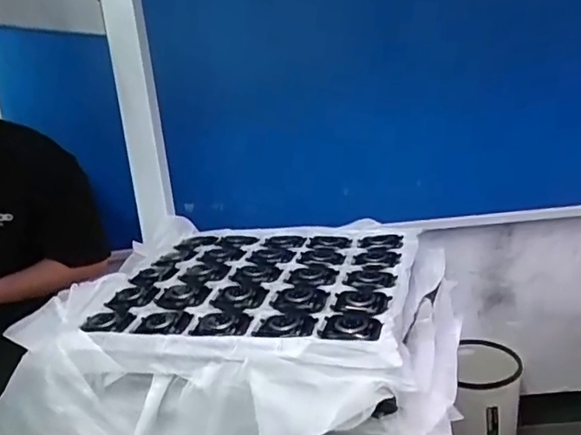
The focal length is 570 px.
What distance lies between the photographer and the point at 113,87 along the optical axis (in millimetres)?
754

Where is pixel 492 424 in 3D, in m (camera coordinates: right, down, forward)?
(0.427, 0.438, 1.203)

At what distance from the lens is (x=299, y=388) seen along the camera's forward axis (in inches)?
16.44

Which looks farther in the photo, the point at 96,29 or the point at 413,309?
the point at 96,29

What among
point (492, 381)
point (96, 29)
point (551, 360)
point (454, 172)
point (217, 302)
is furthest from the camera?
point (551, 360)

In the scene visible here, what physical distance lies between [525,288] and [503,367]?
0.579ft

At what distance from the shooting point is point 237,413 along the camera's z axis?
443 millimetres

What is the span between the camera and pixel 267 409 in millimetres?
409

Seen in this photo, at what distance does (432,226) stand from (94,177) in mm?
699

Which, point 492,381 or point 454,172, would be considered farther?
point 492,381

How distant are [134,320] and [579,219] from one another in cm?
94.9

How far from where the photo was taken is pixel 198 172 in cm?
107.9

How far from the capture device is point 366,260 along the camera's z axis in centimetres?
55.7

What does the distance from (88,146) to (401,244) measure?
2.312 feet

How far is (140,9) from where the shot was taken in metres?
0.736

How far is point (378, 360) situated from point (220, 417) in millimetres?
131

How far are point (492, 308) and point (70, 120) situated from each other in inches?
37.38

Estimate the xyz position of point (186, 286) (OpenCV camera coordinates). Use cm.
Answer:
(-10.0, 6.6, 54.2)

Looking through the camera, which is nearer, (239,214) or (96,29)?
(96,29)

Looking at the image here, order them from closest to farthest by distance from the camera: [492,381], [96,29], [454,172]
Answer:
[96,29]
[454,172]
[492,381]

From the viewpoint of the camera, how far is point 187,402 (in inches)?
17.32

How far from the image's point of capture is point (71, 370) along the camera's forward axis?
1.517ft

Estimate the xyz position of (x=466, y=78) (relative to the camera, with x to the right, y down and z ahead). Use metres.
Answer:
(0.225, -0.178, 0.727)
